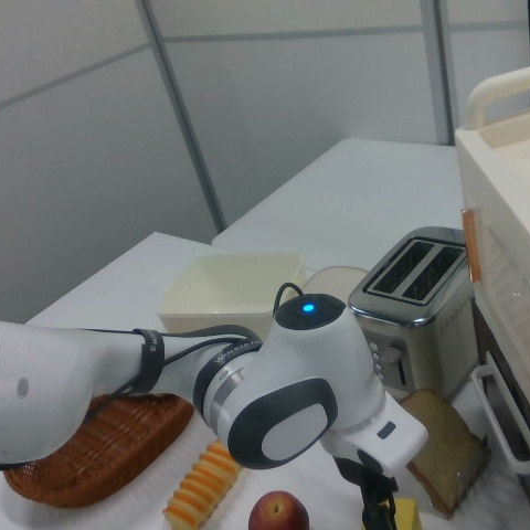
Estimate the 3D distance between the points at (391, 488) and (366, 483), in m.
0.04
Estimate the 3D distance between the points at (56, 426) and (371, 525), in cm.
38.0
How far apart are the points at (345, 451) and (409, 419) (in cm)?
7.5
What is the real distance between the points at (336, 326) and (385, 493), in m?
0.25
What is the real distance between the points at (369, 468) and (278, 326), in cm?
20.9
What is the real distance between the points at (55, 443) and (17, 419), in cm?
4.4
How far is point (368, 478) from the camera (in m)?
0.74
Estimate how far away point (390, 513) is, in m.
0.77
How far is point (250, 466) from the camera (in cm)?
64.3
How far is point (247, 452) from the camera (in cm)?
62.6
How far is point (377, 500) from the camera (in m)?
0.75
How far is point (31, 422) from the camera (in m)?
0.49
